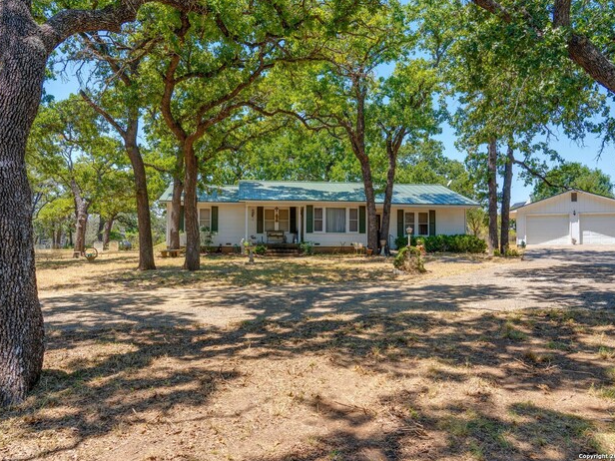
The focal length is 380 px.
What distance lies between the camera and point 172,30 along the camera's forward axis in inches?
298

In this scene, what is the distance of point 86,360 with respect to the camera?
4.24 m

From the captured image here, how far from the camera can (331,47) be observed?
36.2 ft

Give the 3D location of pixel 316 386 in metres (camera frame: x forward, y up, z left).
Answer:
(3.51, -1.45, -0.09)

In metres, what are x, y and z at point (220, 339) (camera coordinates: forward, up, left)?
(4.95, -1.43, 1.14)

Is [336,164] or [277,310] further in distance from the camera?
[336,164]

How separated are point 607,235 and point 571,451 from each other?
28616 mm

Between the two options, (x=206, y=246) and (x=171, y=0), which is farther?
(x=206, y=246)

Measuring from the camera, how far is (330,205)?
70.2ft

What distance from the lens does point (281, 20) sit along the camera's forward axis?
730cm

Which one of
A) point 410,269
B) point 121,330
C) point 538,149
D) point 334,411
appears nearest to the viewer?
point 334,411

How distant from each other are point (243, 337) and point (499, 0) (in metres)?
8.32

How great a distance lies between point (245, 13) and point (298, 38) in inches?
49.2

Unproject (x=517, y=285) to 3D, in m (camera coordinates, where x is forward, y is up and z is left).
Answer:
(8.94, -1.31, -4.95)

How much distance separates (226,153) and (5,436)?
728 inches

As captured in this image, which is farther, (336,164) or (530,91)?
(336,164)

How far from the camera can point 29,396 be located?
129 inches

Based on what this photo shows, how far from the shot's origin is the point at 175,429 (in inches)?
110

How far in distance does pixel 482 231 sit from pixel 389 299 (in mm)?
36943

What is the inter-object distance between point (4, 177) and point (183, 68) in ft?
29.1

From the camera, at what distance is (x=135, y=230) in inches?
1973

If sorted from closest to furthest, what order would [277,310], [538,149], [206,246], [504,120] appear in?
[277,310], [504,120], [538,149], [206,246]

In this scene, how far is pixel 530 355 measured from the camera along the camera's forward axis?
13.6ft
